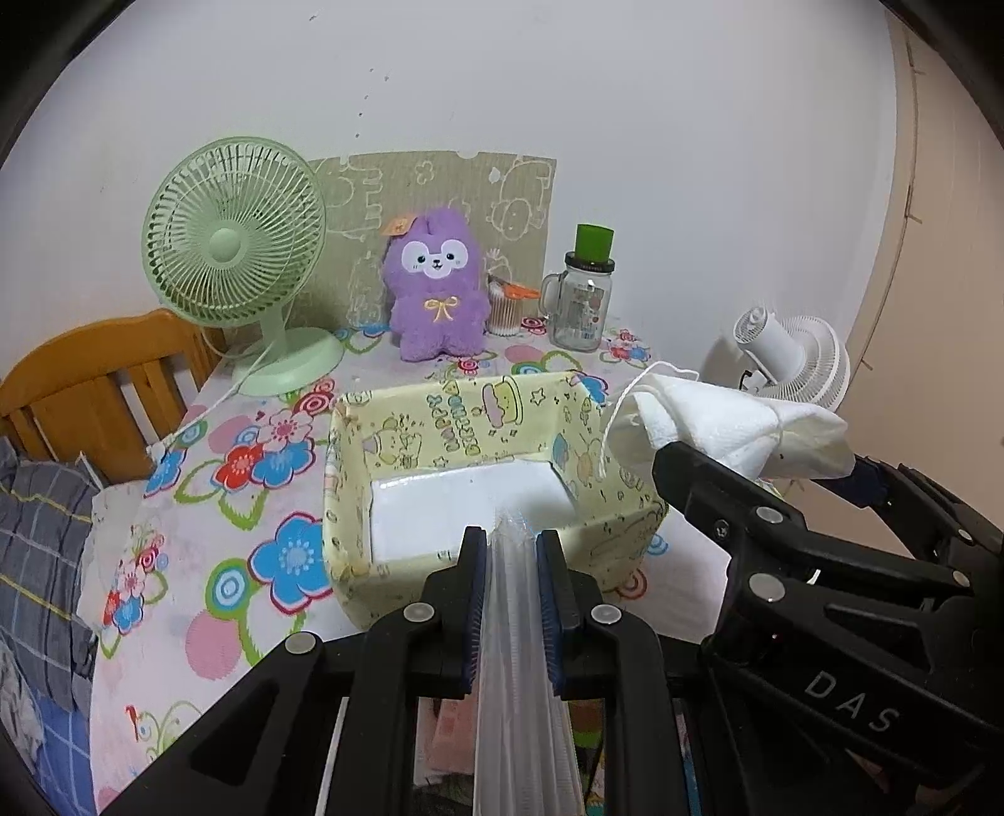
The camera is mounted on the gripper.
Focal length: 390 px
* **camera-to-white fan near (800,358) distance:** 24.3 in.
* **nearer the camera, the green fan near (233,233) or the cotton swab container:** The green fan.
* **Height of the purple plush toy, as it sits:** 6.7 in.
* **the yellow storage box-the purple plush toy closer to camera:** The yellow storage box.
